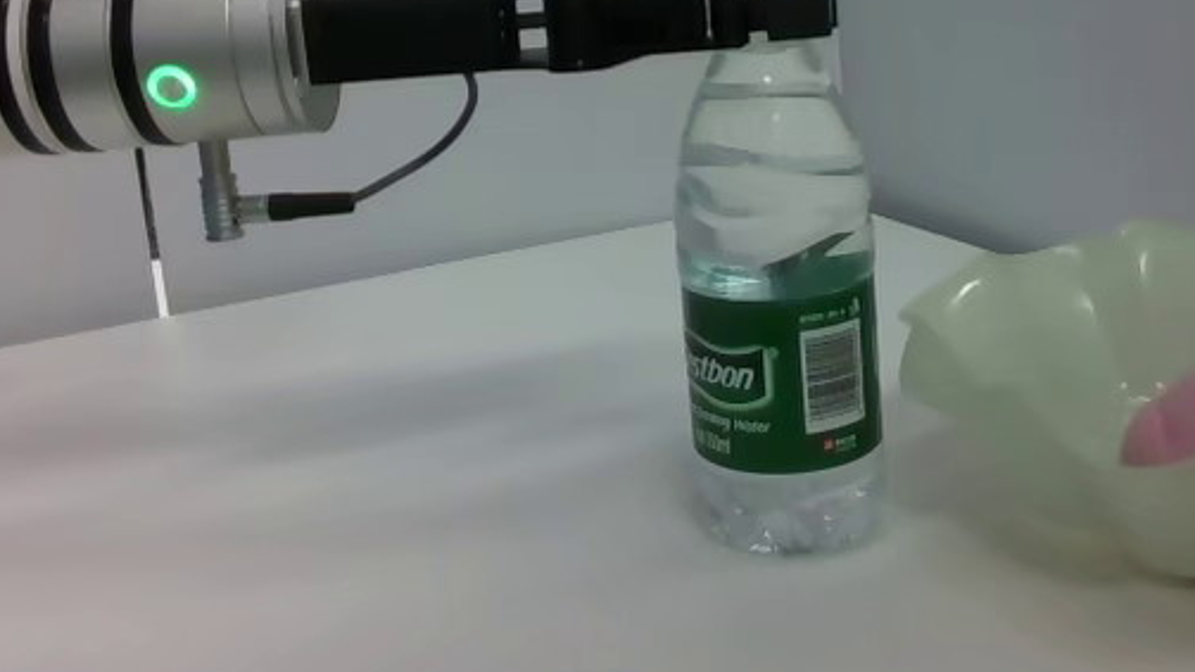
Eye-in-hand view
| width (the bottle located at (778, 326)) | 0.057 metres. |
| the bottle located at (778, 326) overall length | 0.153 metres. |
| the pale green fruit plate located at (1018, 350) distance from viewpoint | 0.502 metres. |
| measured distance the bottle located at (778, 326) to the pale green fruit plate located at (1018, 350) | 0.125 metres. |
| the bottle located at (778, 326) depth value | 0.415 metres. |
